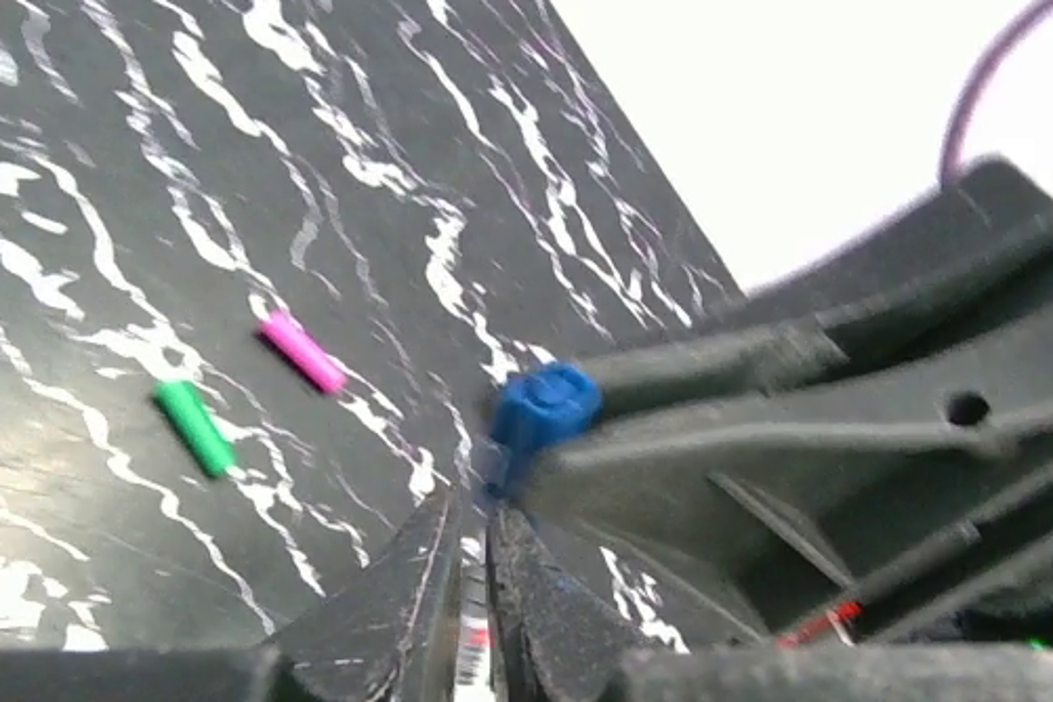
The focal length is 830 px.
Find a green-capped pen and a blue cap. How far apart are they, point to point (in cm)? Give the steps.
Green-capped pen: pixel (175, 396), depth ≈ 31.4 cm
Blue cap: pixel (549, 406), depth ≈ 13.4 cm
Gap across the image ≈ 12.8 cm
Depth gap = 31.4 - 13.4 = 18.0 cm
Distance = sqrt(gap across the image^2 + depth gap^2) = sqrt(12.8^2 + 18.0^2) = 22.1 cm
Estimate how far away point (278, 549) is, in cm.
33.2
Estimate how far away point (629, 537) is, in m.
0.155
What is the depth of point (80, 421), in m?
0.299
